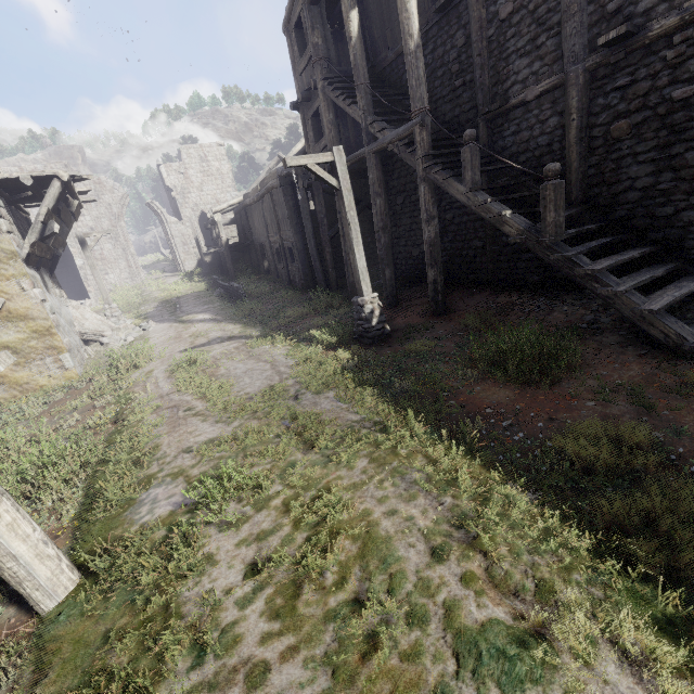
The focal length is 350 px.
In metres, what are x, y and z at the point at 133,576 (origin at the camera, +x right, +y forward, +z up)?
(-2.32, 3.77, -2.49)

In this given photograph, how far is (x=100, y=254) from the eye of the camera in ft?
99.9

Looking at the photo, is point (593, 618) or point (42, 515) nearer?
point (593, 618)

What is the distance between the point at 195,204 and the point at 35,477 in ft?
109

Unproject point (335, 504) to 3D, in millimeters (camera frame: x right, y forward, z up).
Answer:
(-130, 3953, -1797)

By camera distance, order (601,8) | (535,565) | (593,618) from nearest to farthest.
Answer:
(593,618) < (535,565) < (601,8)

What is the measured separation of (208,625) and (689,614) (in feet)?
12.2

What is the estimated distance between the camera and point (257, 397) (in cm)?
733

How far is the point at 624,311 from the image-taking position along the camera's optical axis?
6.06 meters

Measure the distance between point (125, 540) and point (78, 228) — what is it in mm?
34466

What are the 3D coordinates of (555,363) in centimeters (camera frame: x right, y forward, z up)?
(361, 600, -29)

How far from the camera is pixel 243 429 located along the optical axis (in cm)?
616

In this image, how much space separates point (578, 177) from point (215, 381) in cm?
978

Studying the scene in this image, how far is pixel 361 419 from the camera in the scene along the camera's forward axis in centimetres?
573

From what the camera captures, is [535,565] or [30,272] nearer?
[535,565]

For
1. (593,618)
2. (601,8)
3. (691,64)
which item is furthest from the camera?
(601,8)

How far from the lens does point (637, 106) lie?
21.9 ft

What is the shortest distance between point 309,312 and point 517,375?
30.9 feet

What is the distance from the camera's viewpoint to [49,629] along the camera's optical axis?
3617 millimetres

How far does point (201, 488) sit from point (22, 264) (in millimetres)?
10346

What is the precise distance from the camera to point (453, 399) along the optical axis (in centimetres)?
593

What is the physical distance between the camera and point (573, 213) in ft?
25.1
